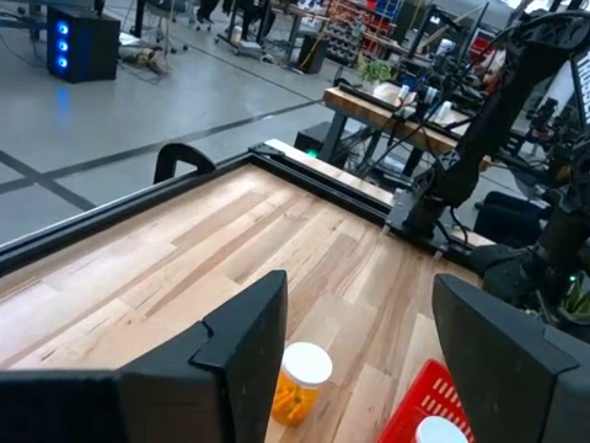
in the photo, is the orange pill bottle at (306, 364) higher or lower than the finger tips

Lower.

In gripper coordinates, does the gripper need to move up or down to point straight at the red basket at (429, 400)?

Down.

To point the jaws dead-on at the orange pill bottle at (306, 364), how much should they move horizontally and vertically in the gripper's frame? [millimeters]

31mm left; 177mm down.

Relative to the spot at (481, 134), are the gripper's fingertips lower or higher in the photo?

Lower.

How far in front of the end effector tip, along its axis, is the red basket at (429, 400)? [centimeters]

19.2cm.

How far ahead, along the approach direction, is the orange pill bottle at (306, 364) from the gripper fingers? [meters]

0.187m.

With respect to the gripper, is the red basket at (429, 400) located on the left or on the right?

Right.

